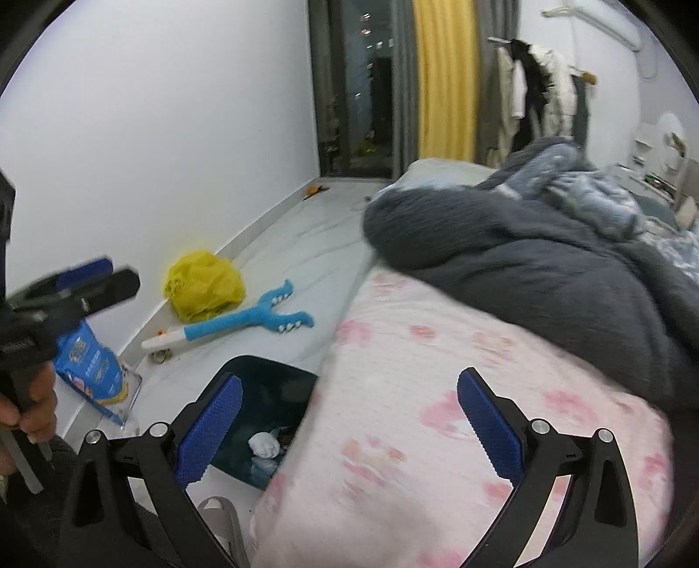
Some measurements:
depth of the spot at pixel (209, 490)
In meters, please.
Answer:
0.471 m
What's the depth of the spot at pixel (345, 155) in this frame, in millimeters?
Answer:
2191 mm
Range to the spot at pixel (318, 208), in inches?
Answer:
72.6 in
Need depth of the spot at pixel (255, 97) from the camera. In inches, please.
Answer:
47.1 in
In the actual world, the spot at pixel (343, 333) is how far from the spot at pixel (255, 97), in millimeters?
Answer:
1585 mm
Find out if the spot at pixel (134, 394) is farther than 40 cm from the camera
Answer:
yes
